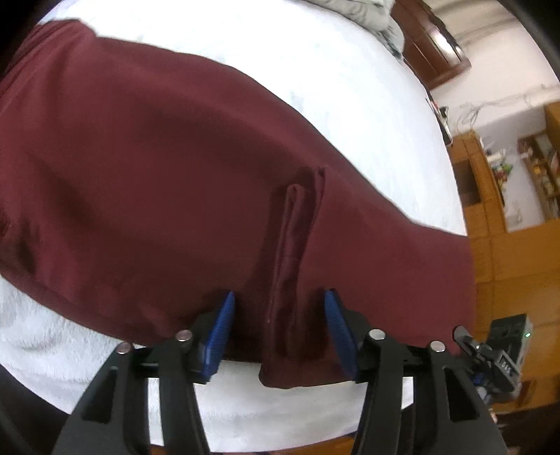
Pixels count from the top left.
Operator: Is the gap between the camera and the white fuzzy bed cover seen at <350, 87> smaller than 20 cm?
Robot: no
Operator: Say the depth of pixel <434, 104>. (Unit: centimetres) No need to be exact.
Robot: approximately 121 cm
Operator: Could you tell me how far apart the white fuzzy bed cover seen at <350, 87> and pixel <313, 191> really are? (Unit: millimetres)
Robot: approximately 275 mm
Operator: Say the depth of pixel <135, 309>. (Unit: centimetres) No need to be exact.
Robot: approximately 9 cm
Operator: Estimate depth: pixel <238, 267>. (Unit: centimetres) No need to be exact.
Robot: approximately 12 cm
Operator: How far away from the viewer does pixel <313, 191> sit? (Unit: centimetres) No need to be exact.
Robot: approximately 15 cm
